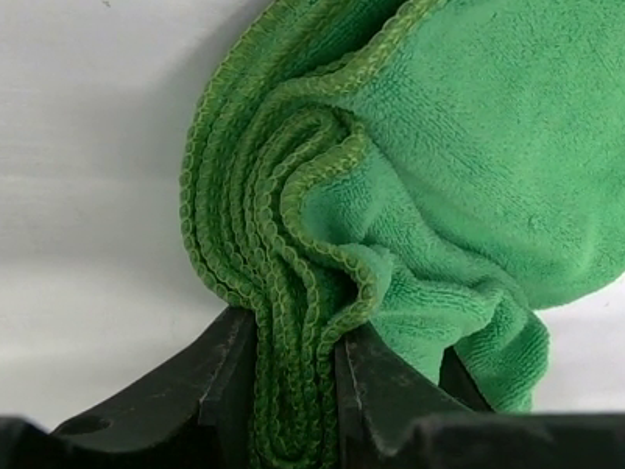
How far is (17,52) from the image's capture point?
123 millimetres

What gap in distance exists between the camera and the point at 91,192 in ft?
0.502

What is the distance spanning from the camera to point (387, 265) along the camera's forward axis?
14.2 cm

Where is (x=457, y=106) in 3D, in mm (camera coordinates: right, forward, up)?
(35, 148, 31)

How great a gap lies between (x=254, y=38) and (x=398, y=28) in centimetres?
3.1

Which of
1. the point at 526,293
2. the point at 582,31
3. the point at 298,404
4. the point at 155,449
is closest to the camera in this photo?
the point at 155,449

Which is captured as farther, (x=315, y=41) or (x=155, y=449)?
(x=315, y=41)

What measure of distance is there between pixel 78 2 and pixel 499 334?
0.498 feet

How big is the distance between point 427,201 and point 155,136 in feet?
0.235

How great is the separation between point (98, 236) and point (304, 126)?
0.067 m

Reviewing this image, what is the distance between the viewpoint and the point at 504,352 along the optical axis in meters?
0.203

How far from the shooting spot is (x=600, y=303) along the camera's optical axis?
0.282m

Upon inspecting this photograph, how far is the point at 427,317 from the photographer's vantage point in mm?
162

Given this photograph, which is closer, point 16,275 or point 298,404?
point 298,404

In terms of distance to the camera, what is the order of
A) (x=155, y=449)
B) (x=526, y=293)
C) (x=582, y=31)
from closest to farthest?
1. (x=155, y=449)
2. (x=582, y=31)
3. (x=526, y=293)

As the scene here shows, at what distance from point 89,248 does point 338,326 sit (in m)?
0.081

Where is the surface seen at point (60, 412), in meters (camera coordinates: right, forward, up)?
(-0.090, 0.216, -0.063)

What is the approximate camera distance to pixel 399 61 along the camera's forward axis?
133mm

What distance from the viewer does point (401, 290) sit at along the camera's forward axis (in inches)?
6.10

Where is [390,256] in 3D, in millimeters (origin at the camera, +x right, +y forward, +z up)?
(19, 149, -5)

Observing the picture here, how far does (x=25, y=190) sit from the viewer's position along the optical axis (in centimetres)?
14.7

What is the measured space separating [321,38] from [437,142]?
3.9cm

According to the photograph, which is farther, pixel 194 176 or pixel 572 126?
pixel 572 126
